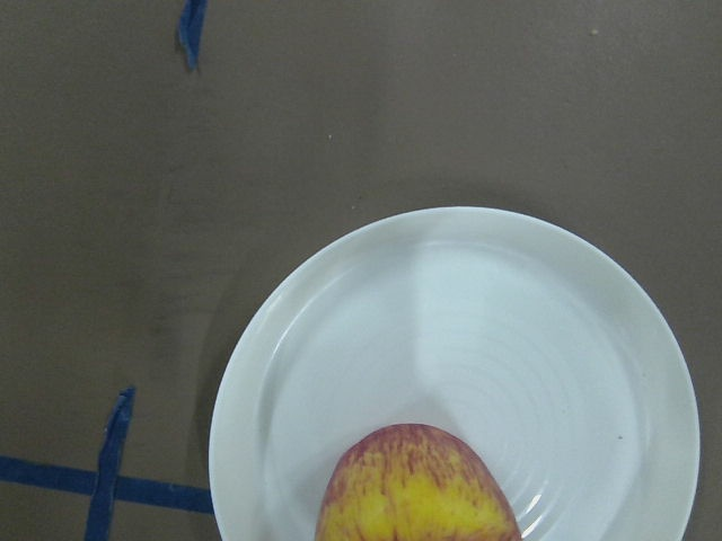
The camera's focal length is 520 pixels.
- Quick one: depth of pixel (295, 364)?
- Pixel (295, 364) sits about 0.20 meters away.
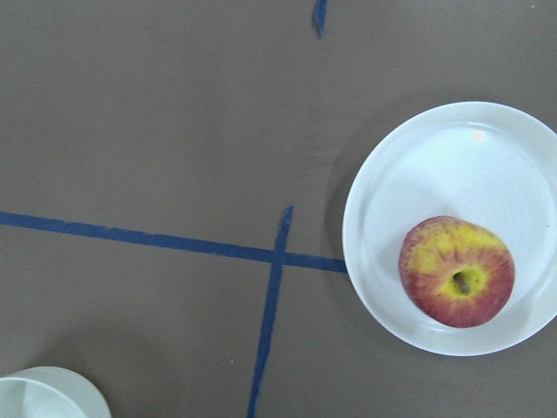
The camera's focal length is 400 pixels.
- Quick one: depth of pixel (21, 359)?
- Pixel (21, 359) sits about 0.32 meters away.
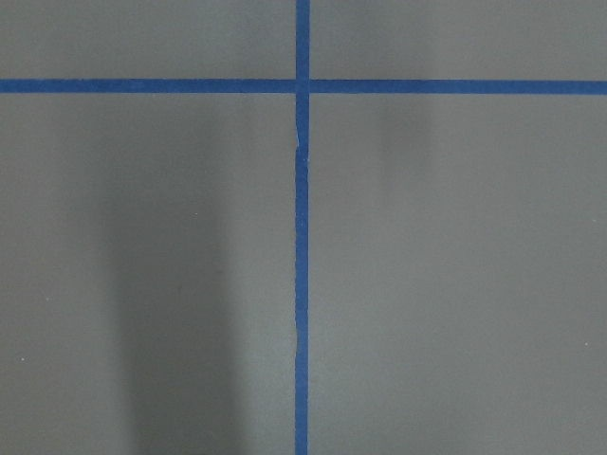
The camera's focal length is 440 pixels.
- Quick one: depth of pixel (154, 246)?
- Pixel (154, 246) sits about 0.33 meters away.
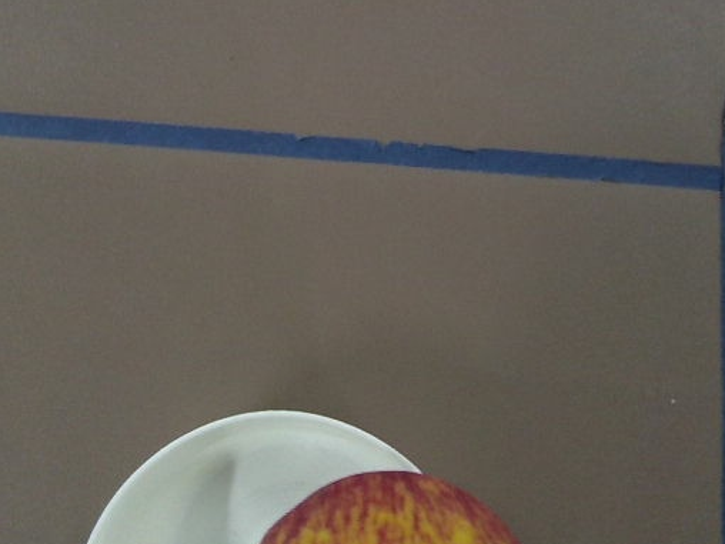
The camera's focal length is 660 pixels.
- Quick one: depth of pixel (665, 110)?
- Pixel (665, 110) sits about 0.26 meters away.
